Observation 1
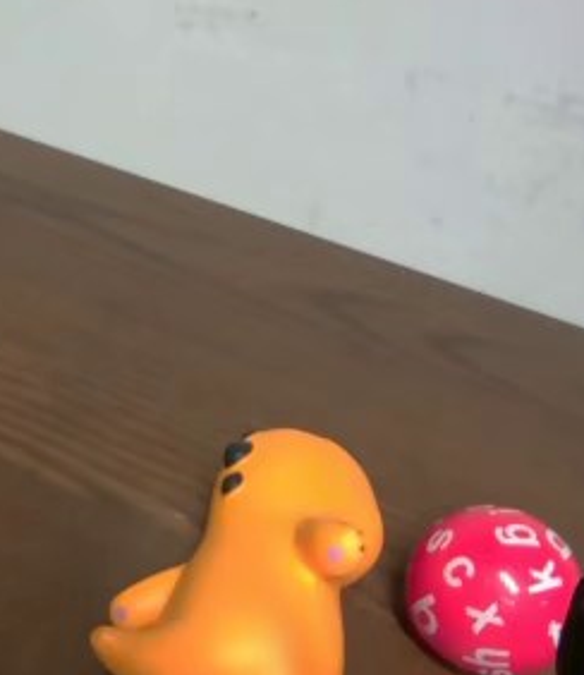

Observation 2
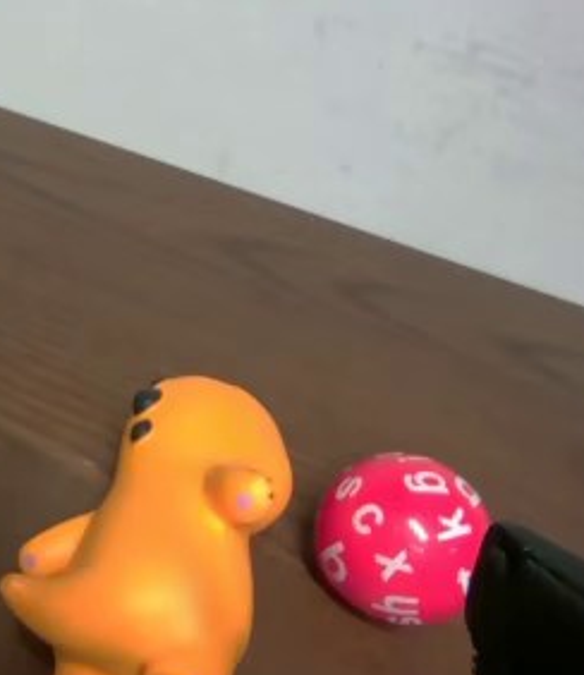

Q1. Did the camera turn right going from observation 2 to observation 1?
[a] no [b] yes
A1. a

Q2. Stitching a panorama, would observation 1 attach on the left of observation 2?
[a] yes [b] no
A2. a

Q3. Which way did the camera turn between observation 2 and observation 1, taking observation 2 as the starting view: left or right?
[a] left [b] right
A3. a

